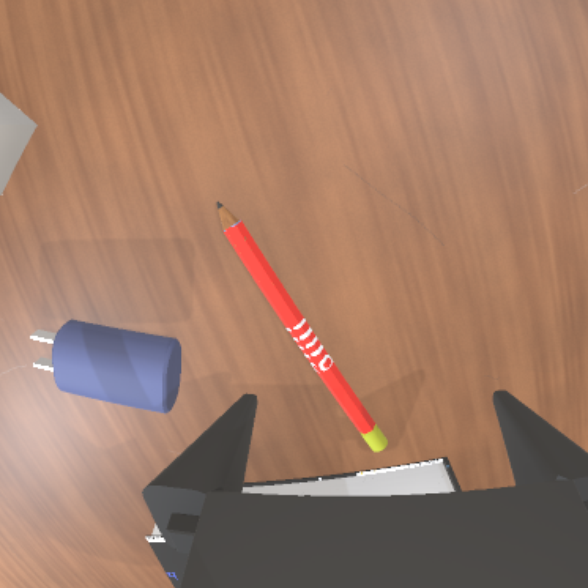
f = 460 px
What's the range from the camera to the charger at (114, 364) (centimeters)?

Approx. 15.6 cm

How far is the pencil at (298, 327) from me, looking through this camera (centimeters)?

Approx. 16.8 cm

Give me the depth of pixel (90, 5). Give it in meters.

Approx. 0.138 m

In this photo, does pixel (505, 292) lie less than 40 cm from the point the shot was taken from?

Yes

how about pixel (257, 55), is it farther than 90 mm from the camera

Yes

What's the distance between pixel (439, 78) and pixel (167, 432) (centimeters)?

Approx. 18.3 cm

